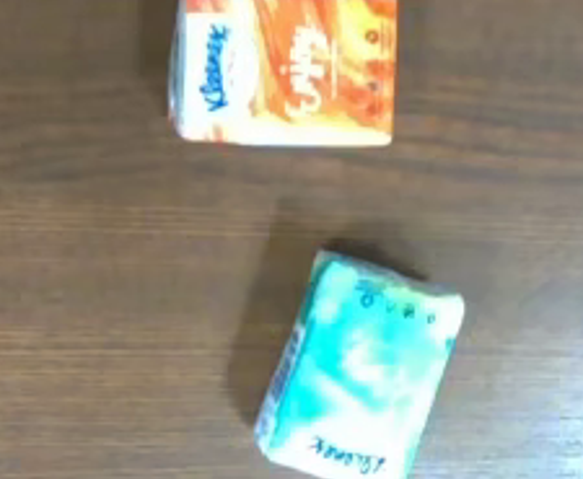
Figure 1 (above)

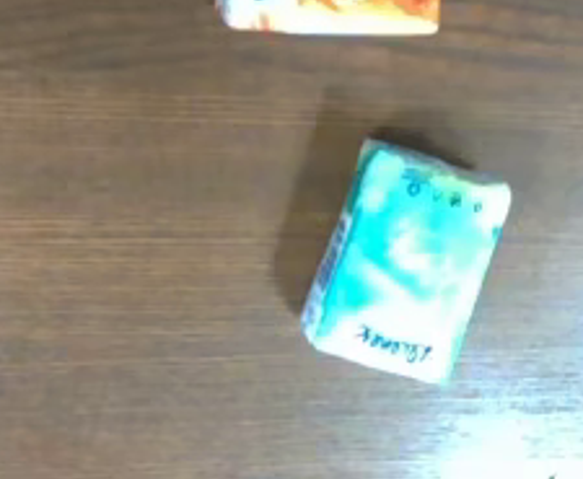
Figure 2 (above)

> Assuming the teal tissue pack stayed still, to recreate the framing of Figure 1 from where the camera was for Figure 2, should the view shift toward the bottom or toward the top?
toward the top
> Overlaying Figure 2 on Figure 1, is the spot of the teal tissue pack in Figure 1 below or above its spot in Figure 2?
below
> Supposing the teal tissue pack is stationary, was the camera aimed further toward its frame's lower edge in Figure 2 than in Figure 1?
yes
